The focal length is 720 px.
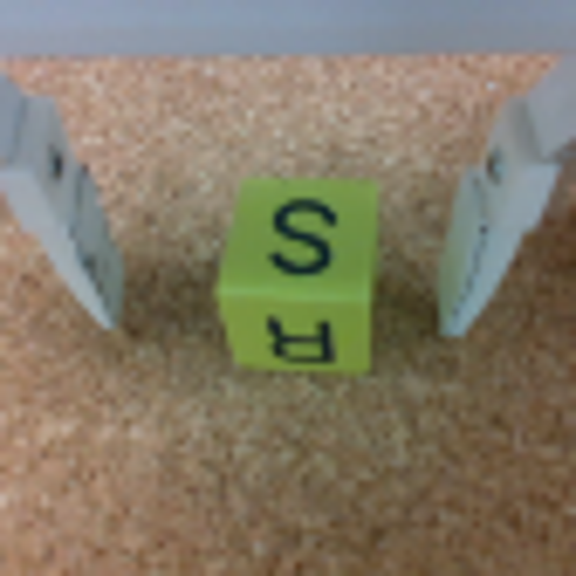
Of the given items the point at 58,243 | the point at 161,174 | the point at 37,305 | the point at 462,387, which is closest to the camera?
the point at 58,243

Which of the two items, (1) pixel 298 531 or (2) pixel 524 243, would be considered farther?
(2) pixel 524 243

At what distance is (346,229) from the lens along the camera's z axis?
0.16 meters

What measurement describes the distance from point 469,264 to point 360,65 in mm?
111

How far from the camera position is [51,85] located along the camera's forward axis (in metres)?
0.25

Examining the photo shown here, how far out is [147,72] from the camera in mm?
250

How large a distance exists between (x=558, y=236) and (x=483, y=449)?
0.223ft

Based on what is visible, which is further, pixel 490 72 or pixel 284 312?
pixel 490 72

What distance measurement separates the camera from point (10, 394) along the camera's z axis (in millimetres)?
184

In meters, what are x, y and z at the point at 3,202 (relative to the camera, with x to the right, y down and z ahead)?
(-0.088, -0.026, 0.220)

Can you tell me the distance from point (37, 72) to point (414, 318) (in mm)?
161

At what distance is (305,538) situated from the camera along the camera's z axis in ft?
0.52

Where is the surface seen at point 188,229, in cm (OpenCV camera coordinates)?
(-3.1, -1.7, 21.1)

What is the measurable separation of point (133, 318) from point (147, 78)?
3.81 inches

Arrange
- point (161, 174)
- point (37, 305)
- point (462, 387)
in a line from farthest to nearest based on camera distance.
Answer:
1. point (161, 174)
2. point (37, 305)
3. point (462, 387)

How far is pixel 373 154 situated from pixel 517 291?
0.206 ft

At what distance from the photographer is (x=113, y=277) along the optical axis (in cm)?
18.4

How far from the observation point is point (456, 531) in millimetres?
158

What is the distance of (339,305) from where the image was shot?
15.5 centimetres

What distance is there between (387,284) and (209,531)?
7.9cm

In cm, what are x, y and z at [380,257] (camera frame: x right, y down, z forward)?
(2.4, -0.9, 20.1)

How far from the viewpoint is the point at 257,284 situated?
0.513ft

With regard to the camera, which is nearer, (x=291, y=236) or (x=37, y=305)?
(x=291, y=236)
